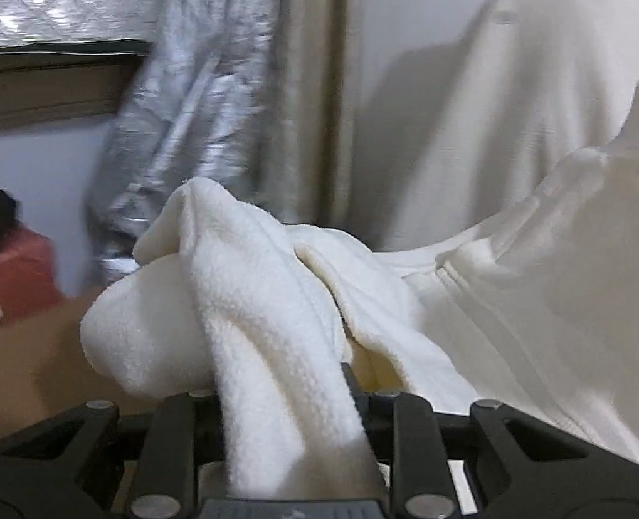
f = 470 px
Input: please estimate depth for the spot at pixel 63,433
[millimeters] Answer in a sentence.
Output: From the viewpoint of this photo, the spot at pixel 63,433 is 81 mm away.
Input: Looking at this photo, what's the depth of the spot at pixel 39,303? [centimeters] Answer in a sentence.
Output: Along the camera's viewing axis, the spot at pixel 39,303 is 60.0 cm out.
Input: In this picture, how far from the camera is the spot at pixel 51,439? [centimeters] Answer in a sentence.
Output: In camera coordinates, the spot at pixel 51,439 has a depth of 7.8 cm.
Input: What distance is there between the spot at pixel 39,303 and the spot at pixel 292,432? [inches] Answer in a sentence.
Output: As the crow flies, the spot at pixel 39,303 to the spot at pixel 292,432 is 25.4 in.
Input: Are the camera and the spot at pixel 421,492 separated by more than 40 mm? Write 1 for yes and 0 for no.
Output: 1
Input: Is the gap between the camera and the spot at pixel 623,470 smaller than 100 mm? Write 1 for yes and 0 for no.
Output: 1
